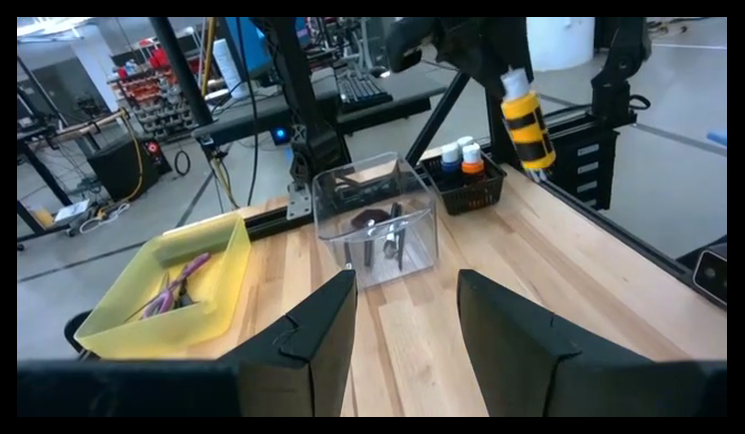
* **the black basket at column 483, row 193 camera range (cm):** 57.7
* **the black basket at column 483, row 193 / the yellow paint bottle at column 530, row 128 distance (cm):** 22.9
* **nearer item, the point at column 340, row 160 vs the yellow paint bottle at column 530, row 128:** yellow paint bottle at column 530, row 128
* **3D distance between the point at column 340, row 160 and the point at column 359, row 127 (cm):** 45.1
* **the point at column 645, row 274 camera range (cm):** 39.6
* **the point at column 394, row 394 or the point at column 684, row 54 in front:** point at column 394, row 394
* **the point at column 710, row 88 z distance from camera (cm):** 274.7
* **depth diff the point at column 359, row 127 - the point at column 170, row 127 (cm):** -414.6
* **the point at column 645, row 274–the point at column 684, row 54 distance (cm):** 445.1
